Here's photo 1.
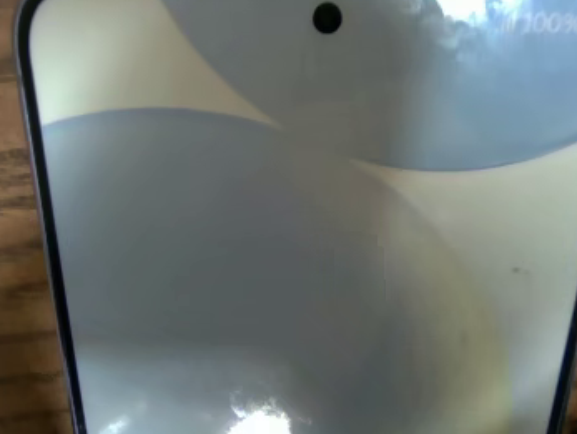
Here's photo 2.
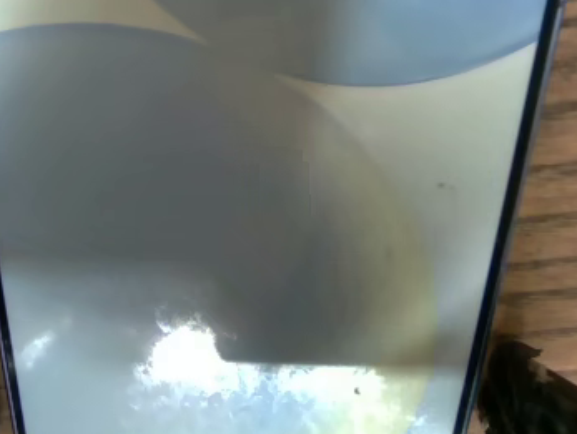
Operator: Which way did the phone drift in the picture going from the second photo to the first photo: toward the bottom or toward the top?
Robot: toward the bottom
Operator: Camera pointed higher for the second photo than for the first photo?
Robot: no
